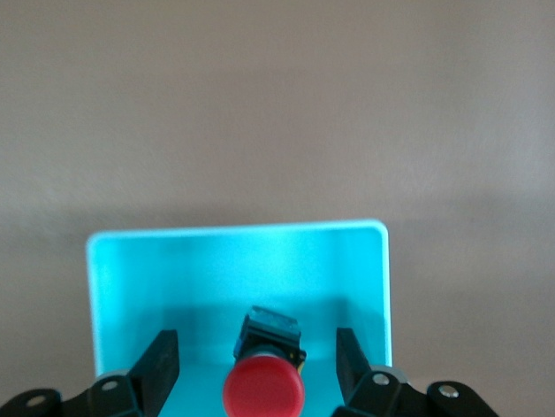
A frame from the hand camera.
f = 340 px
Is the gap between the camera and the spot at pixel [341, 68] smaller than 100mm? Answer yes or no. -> no
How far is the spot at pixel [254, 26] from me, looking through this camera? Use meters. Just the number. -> 0.228
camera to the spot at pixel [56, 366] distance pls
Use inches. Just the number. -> 9.2
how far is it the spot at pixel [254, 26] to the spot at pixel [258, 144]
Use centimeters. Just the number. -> 7.9
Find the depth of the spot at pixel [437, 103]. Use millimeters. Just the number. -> 230
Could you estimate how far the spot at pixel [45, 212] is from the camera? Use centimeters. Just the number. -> 23.1
